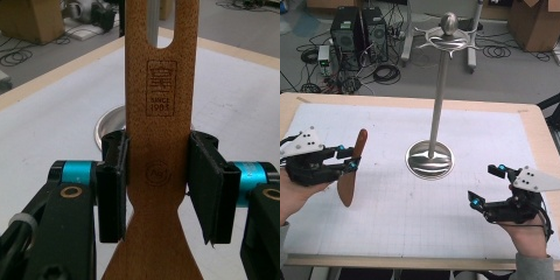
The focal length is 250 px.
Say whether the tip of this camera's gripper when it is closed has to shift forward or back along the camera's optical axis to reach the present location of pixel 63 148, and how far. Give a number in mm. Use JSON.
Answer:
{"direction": "forward", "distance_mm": 241}

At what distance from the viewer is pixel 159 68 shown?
0.09 metres

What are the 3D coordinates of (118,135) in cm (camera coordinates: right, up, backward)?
(-0.8, 0.2, -9.7)

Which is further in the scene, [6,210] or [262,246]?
[6,210]

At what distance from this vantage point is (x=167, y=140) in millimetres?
98

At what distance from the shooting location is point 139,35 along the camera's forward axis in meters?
0.09

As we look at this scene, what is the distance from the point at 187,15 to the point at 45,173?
0.927ft

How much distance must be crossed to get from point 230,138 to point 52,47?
6.871 feet

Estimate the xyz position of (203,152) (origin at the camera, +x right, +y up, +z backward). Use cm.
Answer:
(2.1, -0.4, -8.6)

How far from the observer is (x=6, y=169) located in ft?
1.06

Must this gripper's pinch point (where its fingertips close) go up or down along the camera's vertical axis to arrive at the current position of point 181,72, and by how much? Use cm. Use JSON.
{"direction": "up", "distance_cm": 3.2}

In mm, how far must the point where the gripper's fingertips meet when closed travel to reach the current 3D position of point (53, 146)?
275

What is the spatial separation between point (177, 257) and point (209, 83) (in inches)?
17.18

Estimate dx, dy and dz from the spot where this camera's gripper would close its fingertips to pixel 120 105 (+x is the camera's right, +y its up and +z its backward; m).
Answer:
(-0.040, 0.066, -0.317)

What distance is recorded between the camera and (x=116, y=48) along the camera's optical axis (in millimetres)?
636

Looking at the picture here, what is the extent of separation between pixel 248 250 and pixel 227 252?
0.20 metres

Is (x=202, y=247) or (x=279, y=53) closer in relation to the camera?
(x=202, y=247)

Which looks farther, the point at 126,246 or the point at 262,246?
the point at 126,246

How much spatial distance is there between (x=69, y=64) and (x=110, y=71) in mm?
115

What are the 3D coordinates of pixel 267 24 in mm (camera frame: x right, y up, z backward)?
(1330, 1211, -2659)

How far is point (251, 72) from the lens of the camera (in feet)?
1.74

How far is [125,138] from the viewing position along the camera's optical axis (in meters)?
0.10

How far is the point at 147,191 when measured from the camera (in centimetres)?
9.8

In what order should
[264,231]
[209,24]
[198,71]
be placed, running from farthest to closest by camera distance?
[209,24]
[198,71]
[264,231]

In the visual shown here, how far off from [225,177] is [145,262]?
0.166ft

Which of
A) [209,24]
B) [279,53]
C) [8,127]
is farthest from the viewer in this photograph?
[209,24]

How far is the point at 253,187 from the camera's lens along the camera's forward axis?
7.7 cm
